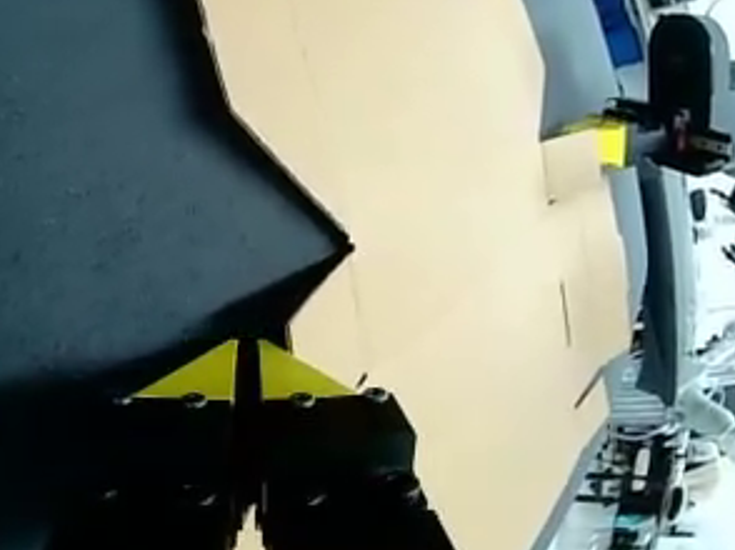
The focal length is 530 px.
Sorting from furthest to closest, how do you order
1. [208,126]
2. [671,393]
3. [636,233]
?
[671,393]
[636,233]
[208,126]

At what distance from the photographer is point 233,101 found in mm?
112

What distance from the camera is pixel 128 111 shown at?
95 mm

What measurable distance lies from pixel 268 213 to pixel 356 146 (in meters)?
0.04

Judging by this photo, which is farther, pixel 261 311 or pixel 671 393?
pixel 671 393

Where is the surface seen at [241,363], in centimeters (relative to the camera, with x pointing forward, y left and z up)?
(10.2, 2.4, -1.8)

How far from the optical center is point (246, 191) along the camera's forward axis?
12.0 centimetres

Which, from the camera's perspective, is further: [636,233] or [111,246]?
[636,233]

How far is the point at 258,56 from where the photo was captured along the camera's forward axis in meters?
0.12

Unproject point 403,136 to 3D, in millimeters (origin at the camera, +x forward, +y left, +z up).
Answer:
(172, -13, 46)

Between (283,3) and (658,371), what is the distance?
1.57 meters

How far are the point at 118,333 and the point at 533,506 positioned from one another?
0.27 meters

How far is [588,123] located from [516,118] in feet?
0.28

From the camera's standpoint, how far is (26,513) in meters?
0.08

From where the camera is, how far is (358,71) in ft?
0.50

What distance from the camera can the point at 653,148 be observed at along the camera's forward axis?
0.32 meters

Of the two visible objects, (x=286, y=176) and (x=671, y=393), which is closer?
(x=286, y=176)

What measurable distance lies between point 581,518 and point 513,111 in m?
3.79

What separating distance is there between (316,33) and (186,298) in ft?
0.28

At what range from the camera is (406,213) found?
6.72 inches

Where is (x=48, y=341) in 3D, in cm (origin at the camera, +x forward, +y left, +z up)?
(8.2, 5.5, -1.5)

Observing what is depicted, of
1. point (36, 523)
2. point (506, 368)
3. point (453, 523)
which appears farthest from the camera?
point (506, 368)

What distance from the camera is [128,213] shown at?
9.6 centimetres
